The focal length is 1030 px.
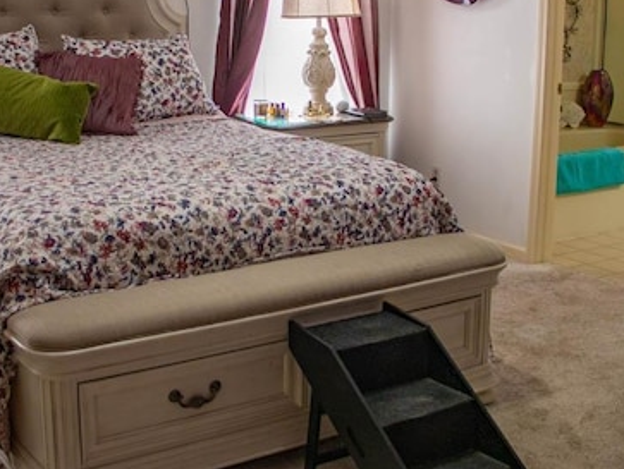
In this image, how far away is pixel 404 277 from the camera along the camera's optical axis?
3.09 meters

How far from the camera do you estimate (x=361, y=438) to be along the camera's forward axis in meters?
2.62

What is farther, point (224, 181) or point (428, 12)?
point (428, 12)

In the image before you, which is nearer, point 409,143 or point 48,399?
point 48,399

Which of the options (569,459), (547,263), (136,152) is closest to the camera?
(569,459)

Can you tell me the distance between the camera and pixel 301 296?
9.49 ft

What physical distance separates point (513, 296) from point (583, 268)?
2.13 ft

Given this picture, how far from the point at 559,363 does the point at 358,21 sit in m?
2.35

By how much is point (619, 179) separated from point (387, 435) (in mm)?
3552

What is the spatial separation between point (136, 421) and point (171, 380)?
0.45 ft

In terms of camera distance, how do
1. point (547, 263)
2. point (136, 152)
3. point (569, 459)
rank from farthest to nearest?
point (547, 263) > point (136, 152) > point (569, 459)

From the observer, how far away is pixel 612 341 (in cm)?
400

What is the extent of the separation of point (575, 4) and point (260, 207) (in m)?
4.29

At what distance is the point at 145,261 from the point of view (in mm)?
2828

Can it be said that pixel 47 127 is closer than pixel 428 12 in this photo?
Yes

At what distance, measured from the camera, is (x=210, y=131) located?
409cm

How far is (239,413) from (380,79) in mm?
3170

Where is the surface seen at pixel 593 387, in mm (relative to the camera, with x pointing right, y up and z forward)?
(949, -513, 3561)

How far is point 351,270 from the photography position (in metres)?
3.02

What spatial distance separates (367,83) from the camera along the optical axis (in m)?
5.48

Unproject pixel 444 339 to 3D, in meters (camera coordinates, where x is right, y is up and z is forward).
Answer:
(0.41, -0.33, 3.27)

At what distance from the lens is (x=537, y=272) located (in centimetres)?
489

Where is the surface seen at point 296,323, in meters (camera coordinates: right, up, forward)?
(-0.04, -0.24, 2.85)
